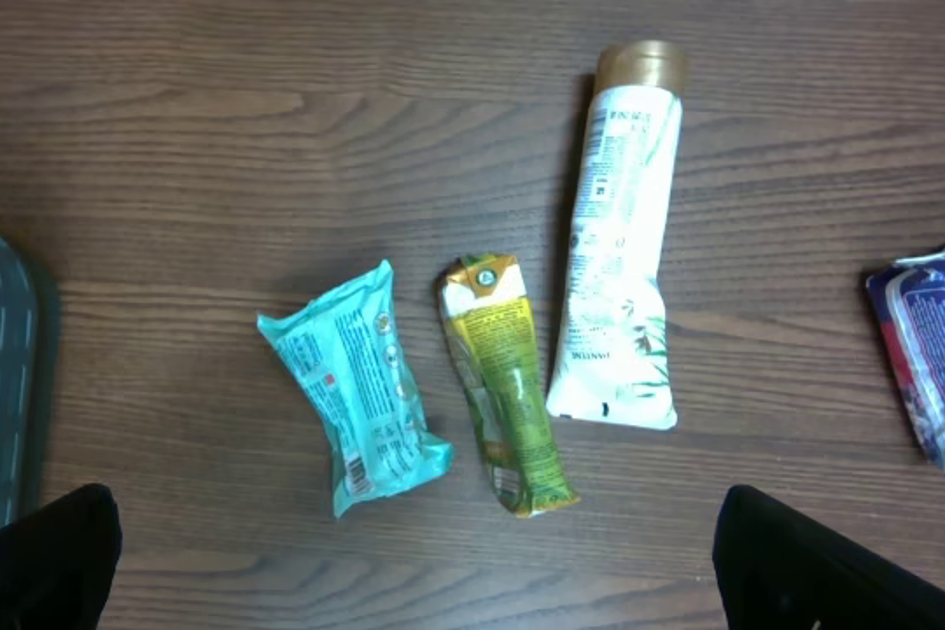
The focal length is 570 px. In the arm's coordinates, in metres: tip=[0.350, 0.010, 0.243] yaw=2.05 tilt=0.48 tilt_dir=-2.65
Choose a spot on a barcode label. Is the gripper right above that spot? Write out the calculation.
Barcode label: pixel (356, 466)
Spot straight below the gripper: (408, 387)
Error right in the image ≈ -0.029 m
Error up in the image ≈ -0.045 m
Image right, in the arm's axes = (cos(yaw), sin(yaw)) = (cos(2.05), sin(2.05)) = (-0.461, 0.887)
Image up, in the arm's axes = (-sin(yaw), cos(yaw)) = (-0.887, -0.461)
Move = error right × image right + error up × image up = -0.029 × (-0.461, 0.887) + (-0.045) × (-0.887, -0.461) = (0.053, -0.005) m
Goal = tip + move = (0.350, 0.010) + (0.053, -0.005) = (0.403, 0.005) m
Length of the move = √(0.053² + (-0.005)²) = 0.053 m
Lined up (within 0.02 m)? 0.053 ≥ 0.02, so no
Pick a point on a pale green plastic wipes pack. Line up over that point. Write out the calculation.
Pale green plastic wipes pack: pixel (336, 342)
Spot straight below the gripper: (408, 387)
Error right in the image ≈ -0.040 m
Error up in the image ≈ 0.025 m
Image right, in the arm's axes = (cos(yaw), sin(yaw)) = (cos(2.05), sin(2.05)) = (-0.461, 0.887)
Image up, in the arm's axes = (-sin(yaw), cos(yaw)) = (-0.887, -0.461)
Move = error right × image right + error up × image up = -0.040 × (-0.461, 0.887) + 0.025 × (-0.887, -0.461) = (-0.004, -0.047) m
Goal = tip + move = (0.350, 0.010) + (-0.004, -0.047) = (0.346, -0.037) m
Length of the move = √((-0.004)² + (-0.047)²) = 0.047 m
Lined up before the move (within 0.02 m)? 0.047 ≥ 0.02, so no
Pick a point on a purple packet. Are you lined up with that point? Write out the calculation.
Purple packet: pixel (916, 289)
Spot straight below the gripper: (408, 387)
Error right in the image ≈ 0.280 m
Error up in the image ≈ 0.056 m
Image right, in the arm's axes = (cos(yaw), sin(yaw)) = (cos(2.05), sin(2.05)) = (-0.461, 0.887)
Image up, in the arm's axes = (-sin(yaw), cos(yaw)) = (-0.887, -0.461)
Move = error right × image right + error up × image up = 0.280 × (-0.461, 0.887) + 0.056 × (-0.887, -0.461) = (-0.179, 0.223) m
Goal = tip + move = (0.350, 0.010) + (-0.179, 0.223) = (0.171, 0.233) m
Length of the move = √((-0.179)² + 0.223²) = 0.286 m
Lined up (within 0.02 m)? 0.286 ≥ 0.02, so no
